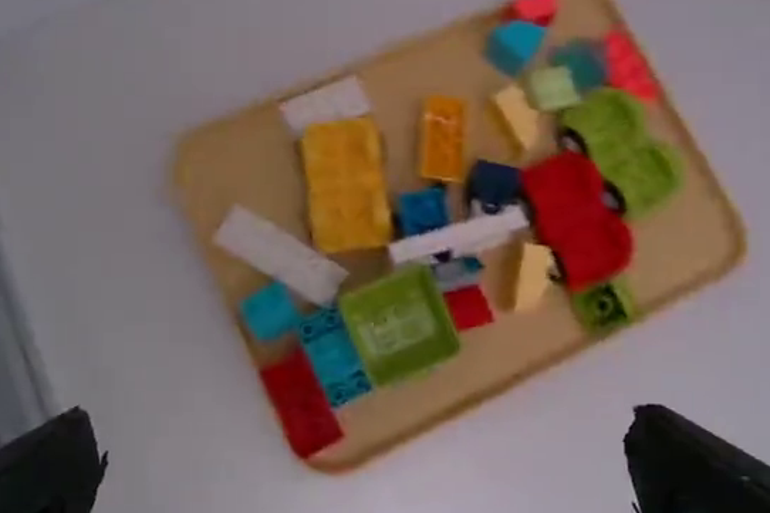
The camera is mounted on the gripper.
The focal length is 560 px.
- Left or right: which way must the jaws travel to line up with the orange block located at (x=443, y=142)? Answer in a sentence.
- Relative to the gripper, the orange block located at (x=443, y=142) is on the right.
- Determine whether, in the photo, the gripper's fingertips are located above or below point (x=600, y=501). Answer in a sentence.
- In the photo, the gripper's fingertips are above point (x=600, y=501).
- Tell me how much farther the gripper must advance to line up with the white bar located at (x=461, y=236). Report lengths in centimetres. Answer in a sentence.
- To be level with the white bar located at (x=461, y=236), the gripper must still advance 26.7 centimetres.
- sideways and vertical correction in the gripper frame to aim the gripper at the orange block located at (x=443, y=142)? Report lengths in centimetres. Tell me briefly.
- Go 5.9 centimetres right and 4.5 centimetres down.
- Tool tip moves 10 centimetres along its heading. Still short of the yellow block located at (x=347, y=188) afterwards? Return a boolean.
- true
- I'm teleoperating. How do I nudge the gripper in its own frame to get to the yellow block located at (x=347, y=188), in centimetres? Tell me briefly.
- Move 1.2 centimetres left, 6.9 centimetres down and 29.7 centimetres forward.
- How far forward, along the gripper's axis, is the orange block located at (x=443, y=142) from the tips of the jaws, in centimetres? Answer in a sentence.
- Moving straight along its axis, the tool tip reaches the level of the orange block located at (x=443, y=142) after 32.7 centimetres.
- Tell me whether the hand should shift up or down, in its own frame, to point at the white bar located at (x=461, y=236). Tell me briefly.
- Move the gripper down.
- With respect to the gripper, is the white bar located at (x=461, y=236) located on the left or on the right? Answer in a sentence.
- In the photo, the white bar located at (x=461, y=236) is found to the right of the gripper.
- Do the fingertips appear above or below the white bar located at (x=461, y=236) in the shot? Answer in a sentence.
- The fingertips appear below the white bar located at (x=461, y=236) in the shot.
